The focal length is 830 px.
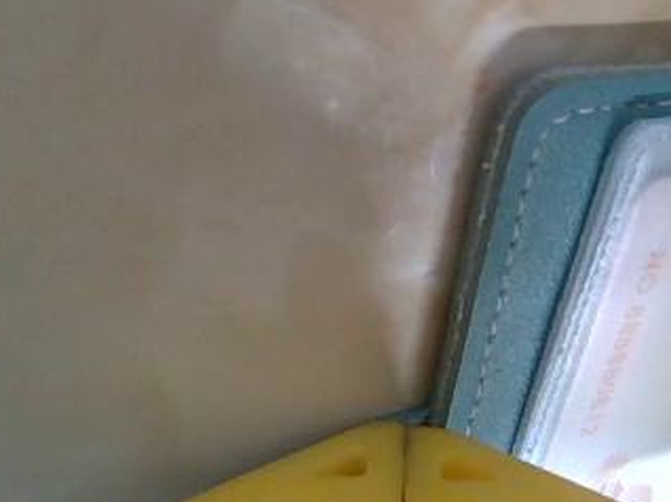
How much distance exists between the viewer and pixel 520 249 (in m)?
0.08

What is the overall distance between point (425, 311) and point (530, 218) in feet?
0.05

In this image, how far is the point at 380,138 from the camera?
0.236 feet

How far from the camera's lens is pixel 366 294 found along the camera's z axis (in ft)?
0.27

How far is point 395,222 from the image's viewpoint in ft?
0.26

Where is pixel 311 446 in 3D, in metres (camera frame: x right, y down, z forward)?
(-0.002, 0.020, 0.088)

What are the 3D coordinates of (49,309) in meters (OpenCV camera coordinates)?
(-0.022, 0.004, 0.067)

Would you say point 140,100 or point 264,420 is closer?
point 140,100

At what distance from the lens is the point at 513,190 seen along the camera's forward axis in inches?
3.05

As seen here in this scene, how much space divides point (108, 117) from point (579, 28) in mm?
43

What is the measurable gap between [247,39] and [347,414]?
0.04 metres

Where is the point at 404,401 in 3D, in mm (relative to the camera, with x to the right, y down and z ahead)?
(8, 17, 94)

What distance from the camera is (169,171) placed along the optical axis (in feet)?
0.21

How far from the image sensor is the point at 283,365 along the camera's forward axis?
82 mm

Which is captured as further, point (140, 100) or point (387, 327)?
point (387, 327)

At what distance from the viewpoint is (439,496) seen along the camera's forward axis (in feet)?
0.25

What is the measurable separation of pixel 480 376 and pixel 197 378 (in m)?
0.03

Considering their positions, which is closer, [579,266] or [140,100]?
[140,100]

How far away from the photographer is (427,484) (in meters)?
0.08

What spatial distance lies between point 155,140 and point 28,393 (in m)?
0.02
